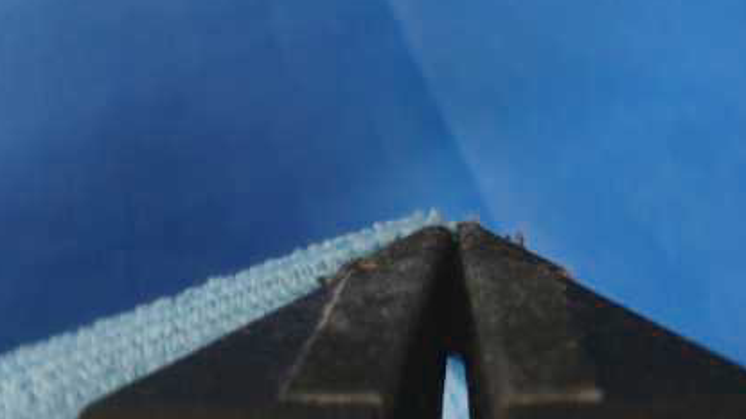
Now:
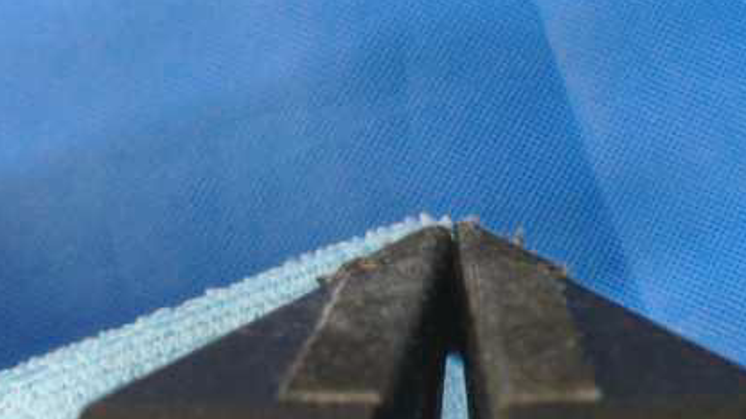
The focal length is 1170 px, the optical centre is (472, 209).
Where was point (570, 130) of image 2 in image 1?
[382, 18]
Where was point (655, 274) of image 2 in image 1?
[453, 116]
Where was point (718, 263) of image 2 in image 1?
[498, 104]
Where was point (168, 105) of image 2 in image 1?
[77, 21]
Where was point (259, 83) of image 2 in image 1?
[145, 1]
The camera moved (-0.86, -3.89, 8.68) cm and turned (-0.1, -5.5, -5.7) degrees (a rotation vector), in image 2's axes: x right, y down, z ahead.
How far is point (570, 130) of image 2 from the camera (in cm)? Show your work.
In image 1: (382, 18)
Lens distortion: small
Without the rotation = (382, 18) rotated by (0.1, 5.5, 5.7) degrees = (514, 14)
Shift in y = 14 - 130 = -116 px
Pixels from centre = 14 - 209 = -195 px
Depth = (focal length * move down - pixels from centre * move ahead) / shift = (1170 * (-3.89) - (-195) * 8.68) / (-116) = (-4551.3 - (-1692.6)) / (-116) = -2858.7 / (-116) = 24.6 cm
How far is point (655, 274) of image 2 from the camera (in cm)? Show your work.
In image 1: (453, 116)
Lens distortion: small
Without the rotation = (453, 116) rotated by (0.1, 5.5, 5.7) degrees = (575, 118)
Shift in y = 118 - 274 = -156 px
Pixels from centre = 118 - 209 = -91 px
Depth = (focal length * move down - pixels from centre * move ahead) / shift = (1170 * (-3.89) - (-91) * 8.68) / (-156) = (-4551.3 - (-789.88)) / (-156) = -3761.42 / (-156) = 24.1 cm
